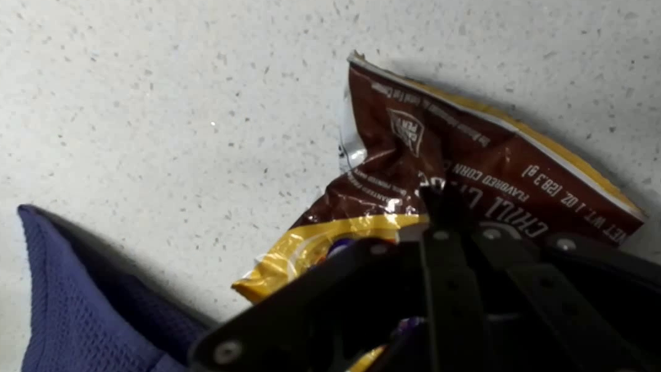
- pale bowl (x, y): not found
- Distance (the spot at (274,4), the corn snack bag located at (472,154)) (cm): 10.0
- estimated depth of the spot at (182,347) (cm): 24.2
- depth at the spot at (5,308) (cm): 32.3
